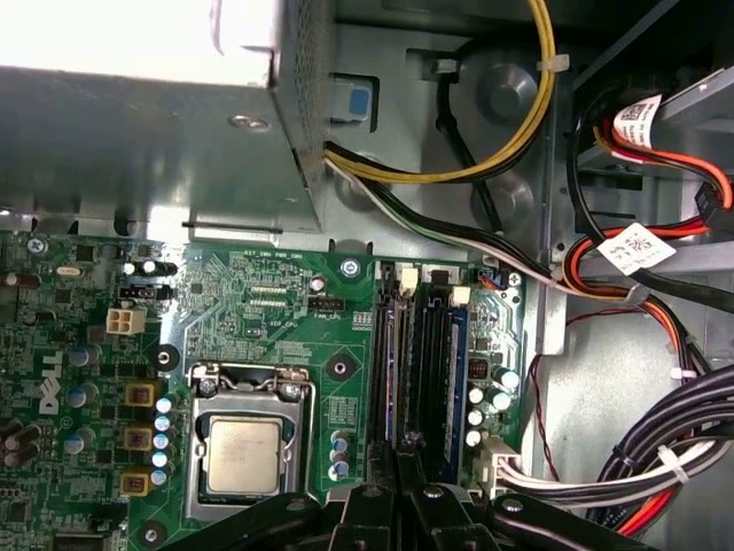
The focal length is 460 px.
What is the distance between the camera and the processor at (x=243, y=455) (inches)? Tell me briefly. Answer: Looking through the camera, the processor at (x=243, y=455) is about 7.4 in away.
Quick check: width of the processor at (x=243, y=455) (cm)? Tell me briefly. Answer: The width of the processor at (x=243, y=455) is 3.1 cm.
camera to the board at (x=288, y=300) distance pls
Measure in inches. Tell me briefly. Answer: The z-distance from the camera to the board at (x=288, y=300) is 7.7 in.
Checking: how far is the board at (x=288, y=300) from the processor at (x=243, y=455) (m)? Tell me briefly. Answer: The distance of the board at (x=288, y=300) from the processor at (x=243, y=455) is about 0.067 m.
